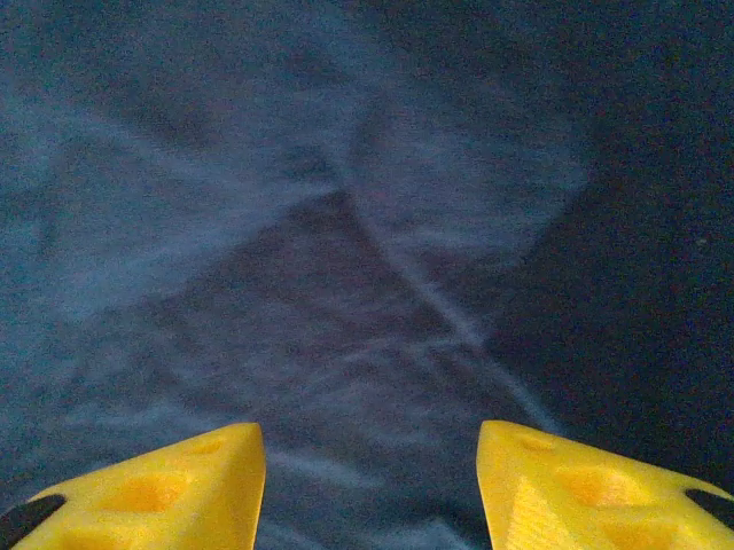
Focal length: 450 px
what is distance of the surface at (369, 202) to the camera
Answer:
13.2 centimetres.
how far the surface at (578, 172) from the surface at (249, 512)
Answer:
10.1 centimetres.
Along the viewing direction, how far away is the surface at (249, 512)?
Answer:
8.4 centimetres.
